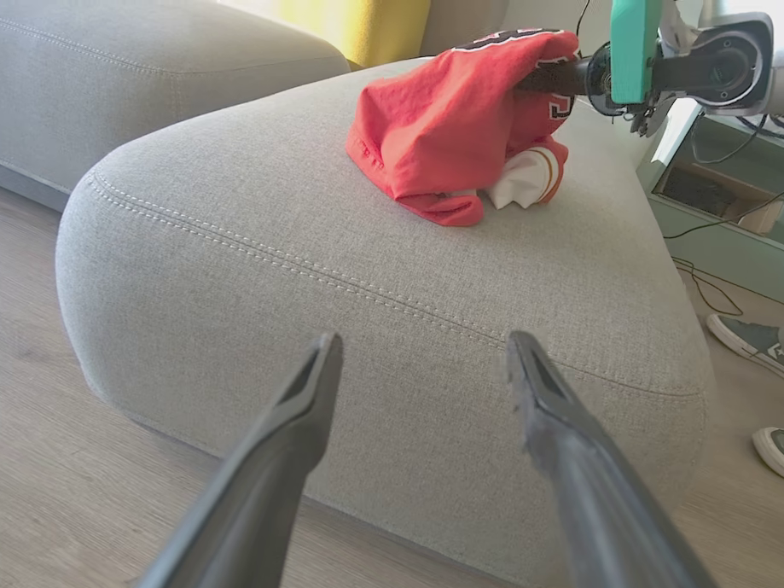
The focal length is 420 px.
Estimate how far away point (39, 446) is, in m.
0.453
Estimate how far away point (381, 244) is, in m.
0.301
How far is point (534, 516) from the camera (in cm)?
30.8
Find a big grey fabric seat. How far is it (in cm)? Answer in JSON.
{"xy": [370, 341], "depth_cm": 28.0}
